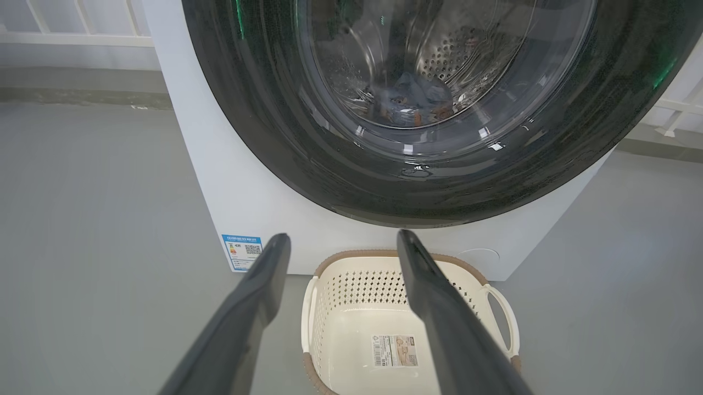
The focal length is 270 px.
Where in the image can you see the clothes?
[409, 101]

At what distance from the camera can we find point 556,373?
1.367 feet

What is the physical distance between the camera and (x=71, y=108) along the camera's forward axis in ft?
2.614

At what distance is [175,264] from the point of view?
472 mm

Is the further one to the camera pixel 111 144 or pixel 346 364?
pixel 111 144

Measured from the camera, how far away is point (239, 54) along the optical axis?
0.243 m

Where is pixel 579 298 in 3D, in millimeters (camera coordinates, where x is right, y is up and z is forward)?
(475, -221, 534)

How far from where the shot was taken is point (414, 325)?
46.5 cm

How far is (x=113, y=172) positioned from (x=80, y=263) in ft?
0.873

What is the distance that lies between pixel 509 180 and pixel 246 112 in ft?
1.043

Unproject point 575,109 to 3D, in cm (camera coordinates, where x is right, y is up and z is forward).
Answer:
(24.0, 8.8, 27.5)

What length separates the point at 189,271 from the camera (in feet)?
1.531

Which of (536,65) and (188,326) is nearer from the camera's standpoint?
(536,65)

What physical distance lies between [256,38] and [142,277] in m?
0.441

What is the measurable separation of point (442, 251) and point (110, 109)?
3.440 ft

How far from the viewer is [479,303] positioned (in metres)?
0.375

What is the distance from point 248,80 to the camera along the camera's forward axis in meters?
0.260

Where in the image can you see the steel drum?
[467, 50]

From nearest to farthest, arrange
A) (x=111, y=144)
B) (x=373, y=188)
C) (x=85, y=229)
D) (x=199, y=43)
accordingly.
(x=199, y=43) < (x=373, y=188) < (x=85, y=229) < (x=111, y=144)
